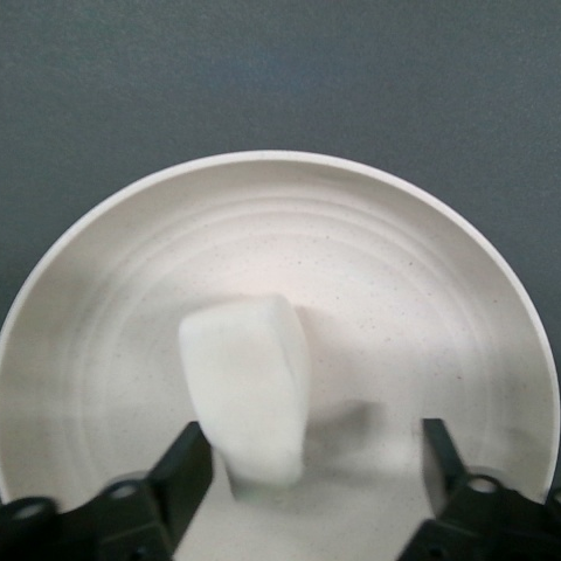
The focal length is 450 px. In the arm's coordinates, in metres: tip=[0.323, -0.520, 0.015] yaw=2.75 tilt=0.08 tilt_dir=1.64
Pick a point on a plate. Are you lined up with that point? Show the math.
Plate: at (424, 327)
Going straight down, the gripper lands at: (319, 427)
Offset right in the image: about 0.043 m
Offset up in the image: about 0.044 m
Image right, in the arm's axes = (cos(yaw), sin(yaw)) = (cos(2.75), sin(2.75)) = (-0.924, 0.382)
Image up, in the arm's axes = (-sin(yaw), cos(yaw)) = (-0.382, -0.924)
Move = offset right * image right + offset up * image up = 0.043 * (-0.924, 0.382) + 0.044 * (-0.382, -0.924) = (-0.057, -0.024) m
Target = tip + move = (0.323, -0.520) + (-0.057, -0.024) = (0.266, -0.544) m
Distance to move = sqrt((-0.057)^2 + (-0.024)^2) = 0.062 m
Lined up (within 0.02 m)? 0.062 >= 0.02, so no
